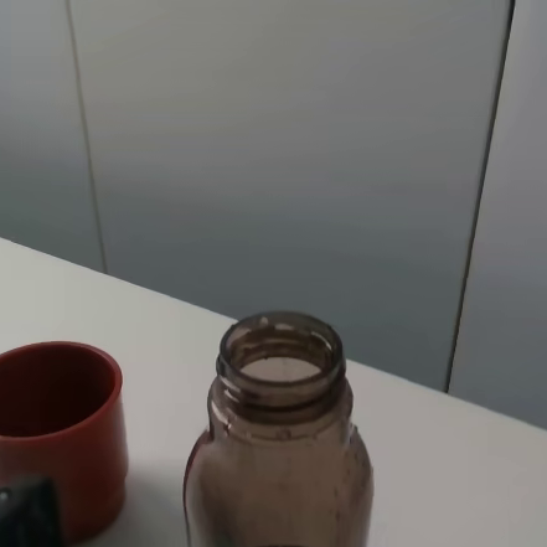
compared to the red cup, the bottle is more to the right in this shot.
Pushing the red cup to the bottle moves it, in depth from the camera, closer
